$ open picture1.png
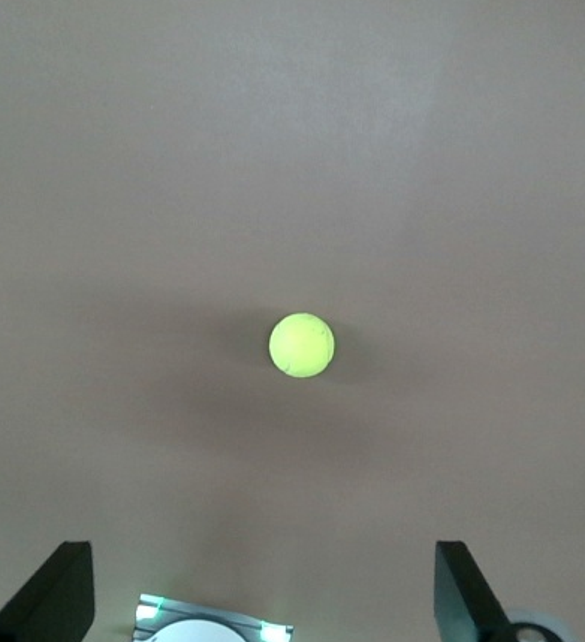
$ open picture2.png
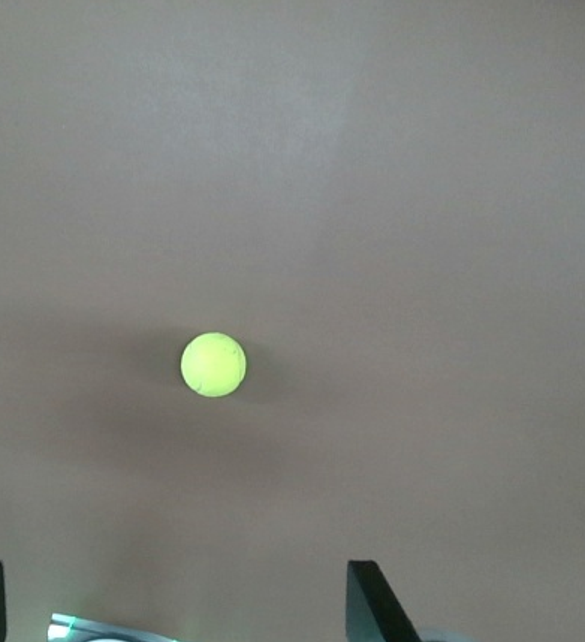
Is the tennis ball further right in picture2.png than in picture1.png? no
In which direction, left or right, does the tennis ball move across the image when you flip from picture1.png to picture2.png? left
